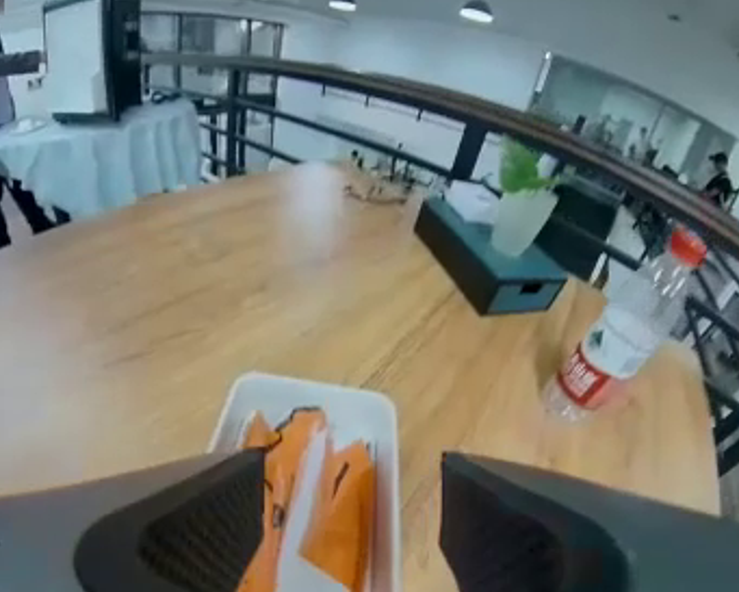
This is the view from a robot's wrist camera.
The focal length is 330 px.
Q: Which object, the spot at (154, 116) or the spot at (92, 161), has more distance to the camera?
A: spot at (154, 116)
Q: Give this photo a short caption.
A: Tray, plant and bottle on a tabletop
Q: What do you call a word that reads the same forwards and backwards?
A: A palindrome
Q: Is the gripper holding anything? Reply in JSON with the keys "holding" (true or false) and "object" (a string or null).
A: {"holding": false, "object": null}
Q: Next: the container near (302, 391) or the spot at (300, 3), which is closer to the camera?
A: container near (302, 391)
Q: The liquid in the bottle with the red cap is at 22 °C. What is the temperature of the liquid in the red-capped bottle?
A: The liquid in the bottle is at 22 °C.
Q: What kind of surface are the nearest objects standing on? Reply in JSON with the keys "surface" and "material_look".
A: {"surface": "table", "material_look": "light wood grain"}
